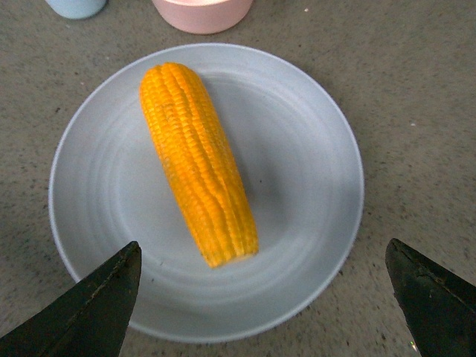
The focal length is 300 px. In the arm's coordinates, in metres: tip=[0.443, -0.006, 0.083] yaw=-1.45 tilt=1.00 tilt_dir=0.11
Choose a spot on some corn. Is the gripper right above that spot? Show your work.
Corn: at (189, 139)
Where the gripper would land: (243, 291)
Gap right in the picture ~ -0.039 m
Gap up in the picture ~ 0.087 m
Picture right, in the arm's axes = (cos(yaw), sin(yaw)) = (cos(-1.45), sin(-1.45)) = (0.121, -0.993)
Picture up, in the arm's axes = (-sin(yaw), cos(yaw)) = (0.993, 0.121)
Move = gap right * picture right + gap up * picture up = -0.039 * (0.121, -0.993) + 0.087 * (0.993, 0.121) = (0.082, 0.049) m
Goal = tip + move = (0.443, -0.006) + (0.082, 0.049) = (0.525, 0.043) m
Length of the move = sqrt(0.082**2 + 0.049**2) = 0.096 m
Lined up (within 0.02 m)? 0.096 >= 0.02, so no
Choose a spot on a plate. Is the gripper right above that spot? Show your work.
Plate: at (293, 143)
Where the gripper would land: (243, 291)
Gap right in the picture ~ 0.039 m
Gap up in the picture ~ 0.113 m
Picture right, in the arm's axes = (cos(yaw), sin(yaw)) = (cos(-1.45), sin(-1.45)) = (0.121, -0.993)
Picture up, in the arm's axes = (-sin(yaw), cos(yaw)) = (0.993, 0.121)
Move = gap right * picture right + gap up * picture up = 0.039 * (0.121, -0.993) + 0.113 * (0.993, 0.121) = (0.117, -0.025) m
Goal = tip + move = (0.443, -0.006) + (0.117, -0.025) = (0.560, -0.031) m
Length of the move = sqrt(0.117**2 + (-0.025)**2) = 0.120 m
Lined up (within 0.02 m)? 0.120 >= 0.02, so no
